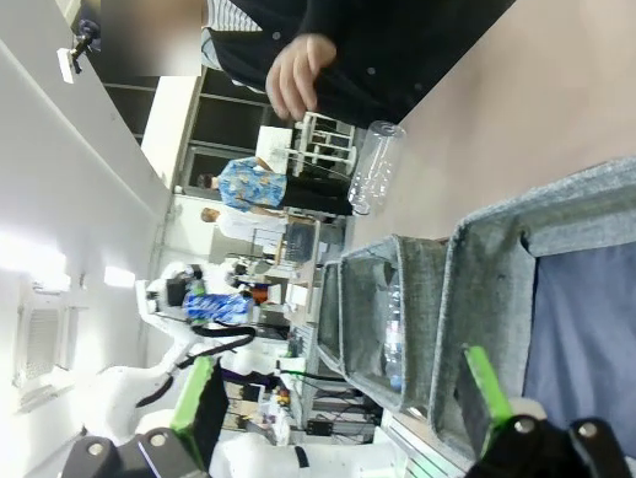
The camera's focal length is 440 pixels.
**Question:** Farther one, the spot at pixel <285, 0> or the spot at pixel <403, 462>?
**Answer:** spot at pixel <403, 462>

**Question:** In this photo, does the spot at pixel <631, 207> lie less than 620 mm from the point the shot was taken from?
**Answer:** yes

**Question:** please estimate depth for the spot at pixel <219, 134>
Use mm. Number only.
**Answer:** 5734

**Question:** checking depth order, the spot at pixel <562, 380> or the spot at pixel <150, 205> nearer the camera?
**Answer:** spot at pixel <562, 380>

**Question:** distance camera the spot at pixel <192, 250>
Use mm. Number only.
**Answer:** 5494

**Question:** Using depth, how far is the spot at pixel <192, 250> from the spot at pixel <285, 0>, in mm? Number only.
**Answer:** 5046

